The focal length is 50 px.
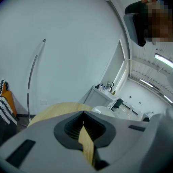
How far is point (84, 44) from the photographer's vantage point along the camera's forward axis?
547mm

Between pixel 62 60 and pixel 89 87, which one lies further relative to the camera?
pixel 89 87

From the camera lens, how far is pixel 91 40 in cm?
56.4

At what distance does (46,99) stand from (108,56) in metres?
1.368

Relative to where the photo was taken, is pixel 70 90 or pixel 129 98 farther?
pixel 129 98

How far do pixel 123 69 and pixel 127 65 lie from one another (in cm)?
50.1

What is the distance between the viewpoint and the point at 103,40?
67.0 centimetres

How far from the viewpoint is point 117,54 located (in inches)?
49.96

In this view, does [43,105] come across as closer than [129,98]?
Yes

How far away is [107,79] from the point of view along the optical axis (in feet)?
5.055

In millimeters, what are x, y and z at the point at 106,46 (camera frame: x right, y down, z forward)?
(377, -730, 778)

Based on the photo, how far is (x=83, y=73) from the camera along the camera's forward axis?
2.558 feet

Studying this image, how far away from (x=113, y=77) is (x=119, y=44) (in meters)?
1.133

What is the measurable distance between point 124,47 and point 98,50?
1.625 meters

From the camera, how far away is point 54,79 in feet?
1.794

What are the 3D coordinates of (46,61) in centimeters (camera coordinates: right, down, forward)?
(-39.3, -25.4, 39.8)

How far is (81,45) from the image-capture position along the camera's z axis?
21.05 inches
